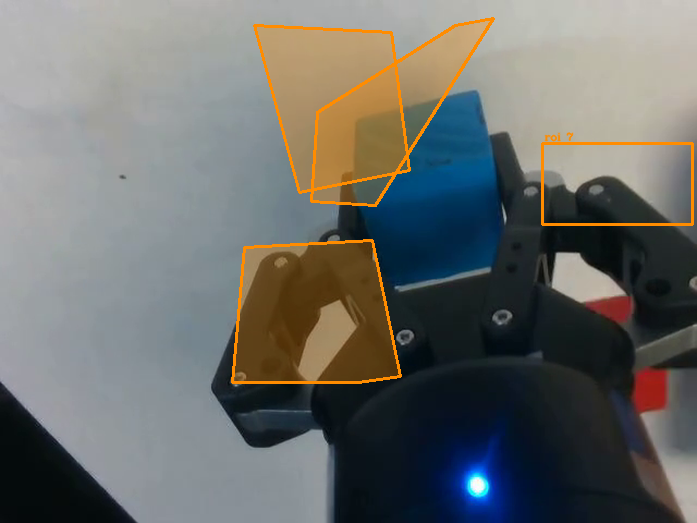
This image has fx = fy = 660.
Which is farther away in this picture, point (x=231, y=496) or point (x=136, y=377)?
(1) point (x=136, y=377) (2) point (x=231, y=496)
2
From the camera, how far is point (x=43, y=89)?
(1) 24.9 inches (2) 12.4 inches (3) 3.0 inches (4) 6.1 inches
2
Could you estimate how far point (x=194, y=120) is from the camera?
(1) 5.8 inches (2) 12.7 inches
2
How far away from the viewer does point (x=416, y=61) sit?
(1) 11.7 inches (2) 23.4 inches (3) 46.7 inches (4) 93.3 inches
1
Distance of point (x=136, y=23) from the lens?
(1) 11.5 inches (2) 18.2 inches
1
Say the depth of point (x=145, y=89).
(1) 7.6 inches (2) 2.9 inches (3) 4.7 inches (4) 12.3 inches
4
